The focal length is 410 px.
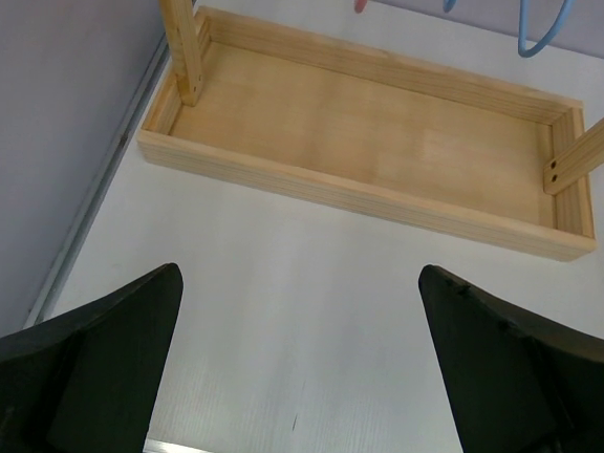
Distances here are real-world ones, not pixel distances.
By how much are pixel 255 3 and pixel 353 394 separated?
0.599 metres

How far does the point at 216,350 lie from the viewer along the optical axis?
1.470ft

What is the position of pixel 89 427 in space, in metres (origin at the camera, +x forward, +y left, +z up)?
(0.087, 0.045, -0.042)

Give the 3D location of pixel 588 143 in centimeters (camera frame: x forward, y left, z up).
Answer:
(49.7, -35.8, 10.4)

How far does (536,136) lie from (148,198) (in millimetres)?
561

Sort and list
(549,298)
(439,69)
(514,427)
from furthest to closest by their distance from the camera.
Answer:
(439,69)
(549,298)
(514,427)

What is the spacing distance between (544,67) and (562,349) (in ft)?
2.490

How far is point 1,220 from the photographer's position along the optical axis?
40.1 cm

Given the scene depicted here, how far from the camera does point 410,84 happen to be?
1.974 ft

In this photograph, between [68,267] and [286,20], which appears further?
[286,20]

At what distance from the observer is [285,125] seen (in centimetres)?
56.5

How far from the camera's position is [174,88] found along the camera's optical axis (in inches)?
20.49

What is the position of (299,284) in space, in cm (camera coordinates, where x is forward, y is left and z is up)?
(48.5, 0.3, -6.9)

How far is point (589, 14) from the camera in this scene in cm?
63.4

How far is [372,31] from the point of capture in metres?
0.660

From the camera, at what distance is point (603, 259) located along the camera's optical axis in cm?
54.0

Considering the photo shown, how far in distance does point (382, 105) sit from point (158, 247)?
36.9 centimetres

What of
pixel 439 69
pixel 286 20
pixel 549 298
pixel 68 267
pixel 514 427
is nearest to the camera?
pixel 514 427

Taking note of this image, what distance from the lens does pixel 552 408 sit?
7.1 centimetres

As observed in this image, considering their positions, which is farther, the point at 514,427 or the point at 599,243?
the point at 599,243

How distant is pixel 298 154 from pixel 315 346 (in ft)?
0.815

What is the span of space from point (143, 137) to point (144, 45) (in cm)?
20.0

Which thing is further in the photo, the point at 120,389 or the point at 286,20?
the point at 286,20
